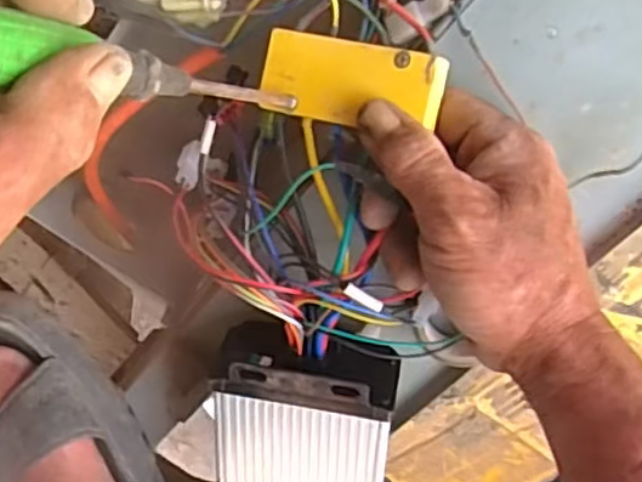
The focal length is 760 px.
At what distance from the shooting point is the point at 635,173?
0.361m

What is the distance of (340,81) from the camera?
0.329 m

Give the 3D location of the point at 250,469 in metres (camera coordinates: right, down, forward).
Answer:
(-0.040, 0.127, 0.432)

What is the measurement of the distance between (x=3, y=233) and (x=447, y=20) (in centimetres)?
22.9

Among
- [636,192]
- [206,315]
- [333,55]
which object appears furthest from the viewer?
[206,315]

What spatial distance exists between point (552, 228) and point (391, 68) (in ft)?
0.307

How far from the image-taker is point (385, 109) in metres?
0.312

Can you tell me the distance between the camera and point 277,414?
42.4cm

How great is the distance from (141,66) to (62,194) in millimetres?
233

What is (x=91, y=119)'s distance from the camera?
19.8cm

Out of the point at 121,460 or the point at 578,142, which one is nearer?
the point at 578,142

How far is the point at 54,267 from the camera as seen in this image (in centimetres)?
61.6

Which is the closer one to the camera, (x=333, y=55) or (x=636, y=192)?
(x=333, y=55)

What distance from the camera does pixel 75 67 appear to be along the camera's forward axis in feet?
0.646

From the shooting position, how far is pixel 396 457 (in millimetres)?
483

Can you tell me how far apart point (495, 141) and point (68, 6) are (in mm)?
182

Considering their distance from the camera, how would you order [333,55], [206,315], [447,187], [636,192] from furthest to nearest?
[206,315], [636,192], [333,55], [447,187]

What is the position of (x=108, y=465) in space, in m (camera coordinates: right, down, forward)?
(-0.125, 0.131, 0.450)

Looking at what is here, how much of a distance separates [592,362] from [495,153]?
0.088m

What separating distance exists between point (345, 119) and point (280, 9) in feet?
0.216

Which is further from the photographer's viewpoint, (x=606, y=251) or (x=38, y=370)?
(x=38, y=370)

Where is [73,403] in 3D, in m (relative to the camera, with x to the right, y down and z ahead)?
(-0.141, 0.092, 0.431)

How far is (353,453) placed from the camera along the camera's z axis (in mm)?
423
